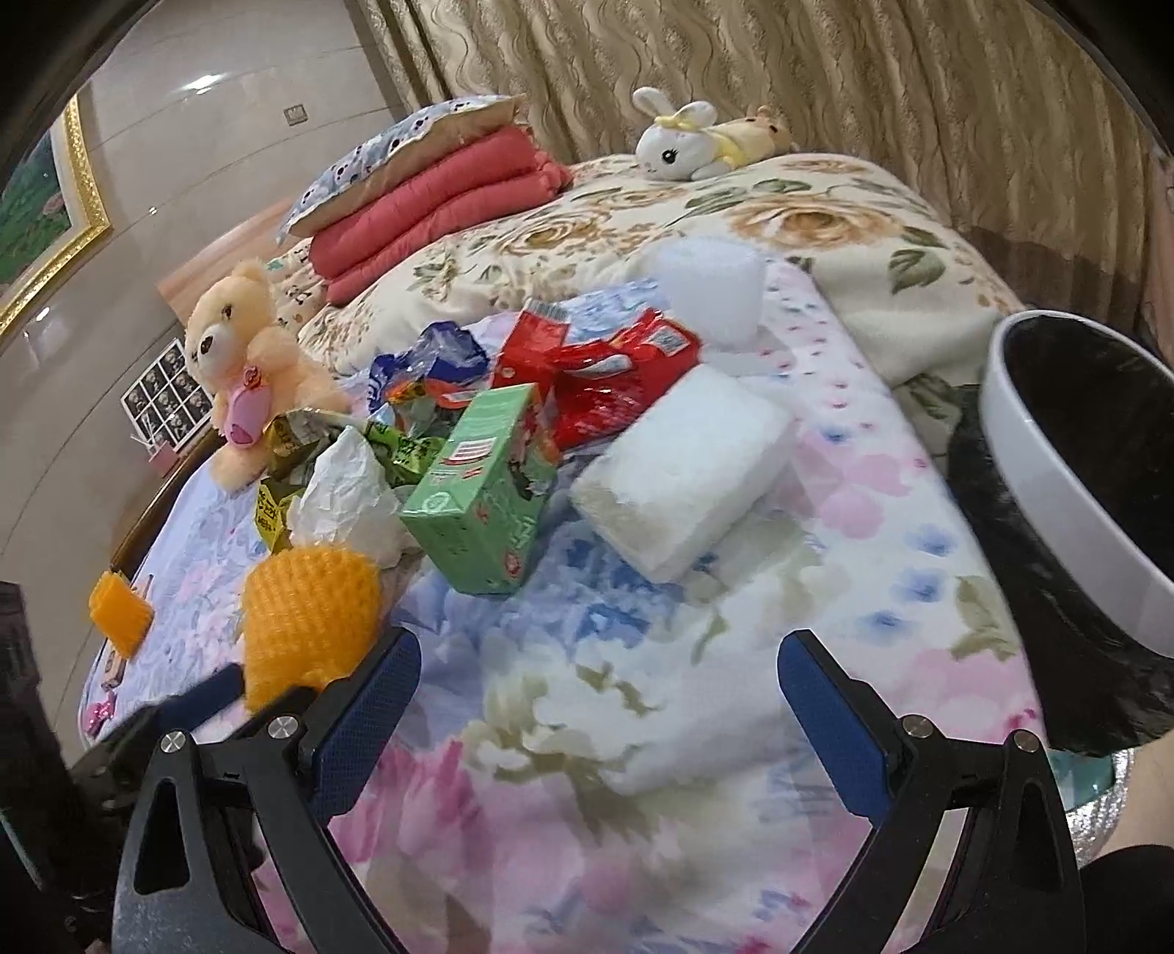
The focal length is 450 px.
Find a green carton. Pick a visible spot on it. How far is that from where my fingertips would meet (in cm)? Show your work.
Where the fingertips would meet: pixel (600, 628), depth: about 12.9 cm
Green carton: pixel (475, 511), depth: about 15.2 cm
Ahead = object depth - fingertip depth = 15.2 - 12.9 = 2.3 cm
Right of the fingertips: about -4.3 cm
Down from the fingertips: about -3.4 cm
Distance = sqrt(ahead^2 + right^2 + down^2) = sqrt(2.3^2 + (-4.3)^2 + (-3.4)^2) = 5.9 cm
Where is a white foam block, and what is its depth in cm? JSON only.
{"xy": [682, 475], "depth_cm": 15.0}
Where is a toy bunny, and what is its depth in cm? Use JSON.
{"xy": [682, 144], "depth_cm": 56.1}
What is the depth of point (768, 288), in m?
0.296
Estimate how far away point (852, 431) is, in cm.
17.5
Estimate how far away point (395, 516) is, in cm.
19.5
